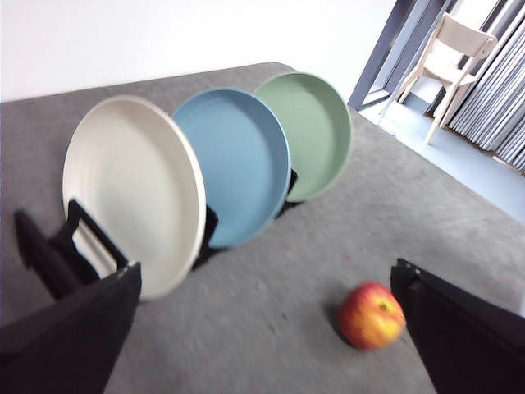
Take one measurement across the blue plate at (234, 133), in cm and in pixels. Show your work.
Physical span ≈ 19.6 cm
Edge pixels: (218, 89), (259, 232)
Span in pixels = sqrt((259 - 218)^2 + (232 - 89)^2) = 149 px
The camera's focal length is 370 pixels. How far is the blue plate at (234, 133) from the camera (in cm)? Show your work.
Distance = focal length * physical span / span in pixels = 370 * 19.6 / 149 = 48.7 cm
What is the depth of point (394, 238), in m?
0.64
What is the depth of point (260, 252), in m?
0.53
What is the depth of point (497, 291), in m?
0.62
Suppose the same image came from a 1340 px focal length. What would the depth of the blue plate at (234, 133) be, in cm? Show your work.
Distance = focal length * physical span / span in pixels = 1340 * 19.6 / 149 = 176.3 cm
